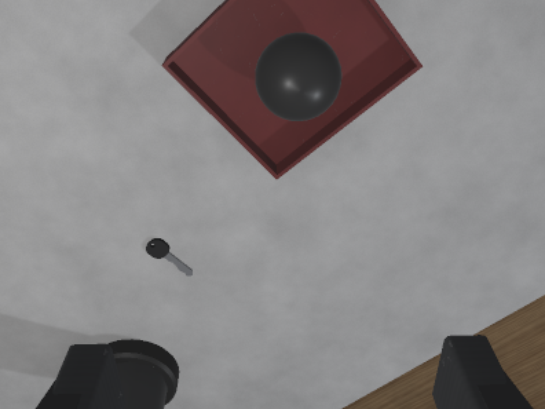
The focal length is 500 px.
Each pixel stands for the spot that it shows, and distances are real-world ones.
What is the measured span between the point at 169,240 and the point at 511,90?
11.61 inches

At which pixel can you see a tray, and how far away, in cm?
[275,11], 33.1 cm

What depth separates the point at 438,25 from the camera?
34.2 centimetres

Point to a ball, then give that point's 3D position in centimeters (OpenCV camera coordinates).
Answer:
(297,76), at (1.5, -7.7, 29.8)

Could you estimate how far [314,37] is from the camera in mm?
309

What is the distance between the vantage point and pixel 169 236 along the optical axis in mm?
428

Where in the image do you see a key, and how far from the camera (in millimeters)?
(163, 251), 432 millimeters

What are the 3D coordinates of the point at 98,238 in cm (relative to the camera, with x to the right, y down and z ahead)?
(-14.9, 2.9, 42.7)

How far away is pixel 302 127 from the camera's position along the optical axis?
375 millimetres

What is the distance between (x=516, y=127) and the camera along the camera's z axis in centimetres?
38.4

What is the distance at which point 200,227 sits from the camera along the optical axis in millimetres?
425

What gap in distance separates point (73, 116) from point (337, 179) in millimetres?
209

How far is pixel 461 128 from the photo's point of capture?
0.384 meters

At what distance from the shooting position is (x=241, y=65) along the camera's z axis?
34.9 centimetres

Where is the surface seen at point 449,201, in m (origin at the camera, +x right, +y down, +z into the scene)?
(0.147, -0.002, 0.419)

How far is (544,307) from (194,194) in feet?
4.541
